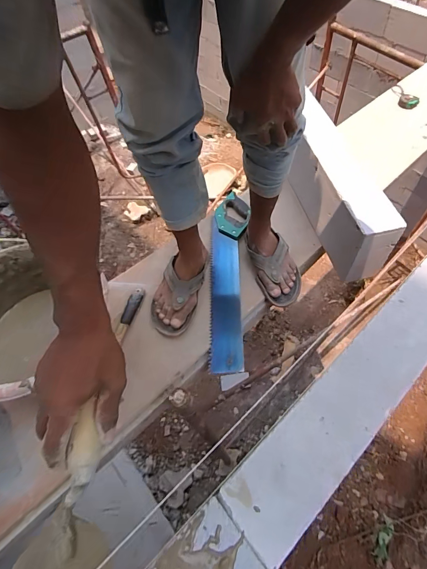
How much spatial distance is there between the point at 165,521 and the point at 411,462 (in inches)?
52.46

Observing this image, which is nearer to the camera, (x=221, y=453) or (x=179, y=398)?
(x=179, y=398)

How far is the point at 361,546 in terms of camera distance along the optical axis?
5.288 feet

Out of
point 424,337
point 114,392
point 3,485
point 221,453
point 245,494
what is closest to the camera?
point 114,392

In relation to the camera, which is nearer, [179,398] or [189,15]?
[189,15]

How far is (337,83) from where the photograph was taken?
229.7 centimetres

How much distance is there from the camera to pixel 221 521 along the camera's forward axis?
40.5 centimetres

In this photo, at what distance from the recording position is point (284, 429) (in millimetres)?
443

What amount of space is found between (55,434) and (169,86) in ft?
1.433

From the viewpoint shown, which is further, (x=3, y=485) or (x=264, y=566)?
(x=3, y=485)

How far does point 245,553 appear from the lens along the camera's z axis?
0.389 metres

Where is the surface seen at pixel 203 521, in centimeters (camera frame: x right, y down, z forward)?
(-0.4, 26.2, 40.7)

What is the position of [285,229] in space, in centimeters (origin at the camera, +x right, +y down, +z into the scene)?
(20.2, -15.5, 85.1)

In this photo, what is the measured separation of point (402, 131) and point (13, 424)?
4.516 feet

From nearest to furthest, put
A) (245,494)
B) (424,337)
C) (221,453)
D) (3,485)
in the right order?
(245,494)
(424,337)
(3,485)
(221,453)

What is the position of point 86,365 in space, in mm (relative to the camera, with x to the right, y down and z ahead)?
(-121, 76, 357)

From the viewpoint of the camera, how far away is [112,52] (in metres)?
0.442

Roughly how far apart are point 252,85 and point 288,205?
0.457 meters

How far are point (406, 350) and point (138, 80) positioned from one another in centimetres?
54.8

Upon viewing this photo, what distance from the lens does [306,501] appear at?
0.402 meters

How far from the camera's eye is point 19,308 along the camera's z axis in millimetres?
707

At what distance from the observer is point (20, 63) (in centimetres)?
23.9

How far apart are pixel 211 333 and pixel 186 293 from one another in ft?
0.340
